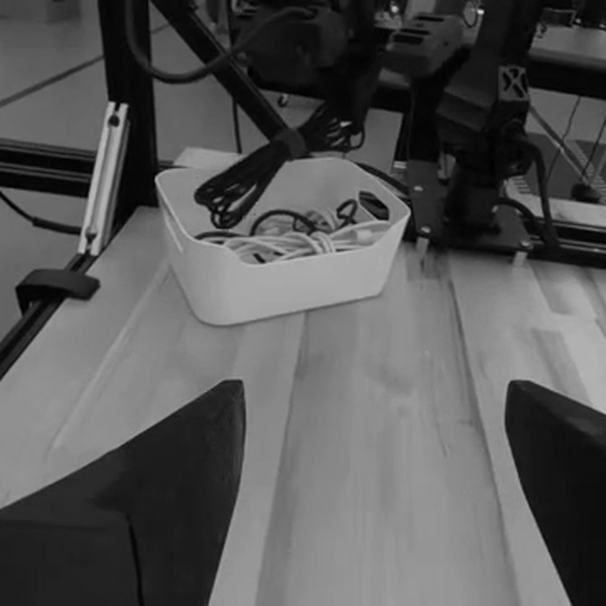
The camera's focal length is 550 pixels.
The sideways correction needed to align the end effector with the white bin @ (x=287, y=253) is 1.9in to the left.
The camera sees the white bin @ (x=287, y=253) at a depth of 17.4in.
